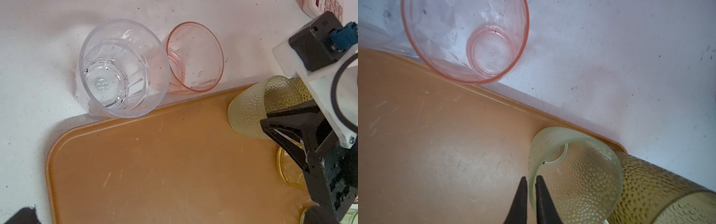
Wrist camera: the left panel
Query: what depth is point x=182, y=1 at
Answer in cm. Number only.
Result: 38.3
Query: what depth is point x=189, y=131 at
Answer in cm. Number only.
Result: 36.2
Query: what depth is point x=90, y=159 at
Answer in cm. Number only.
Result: 29.7
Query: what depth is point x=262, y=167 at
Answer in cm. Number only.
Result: 41.6
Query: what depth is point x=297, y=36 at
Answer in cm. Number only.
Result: 20.8
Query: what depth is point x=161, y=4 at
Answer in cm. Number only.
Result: 36.5
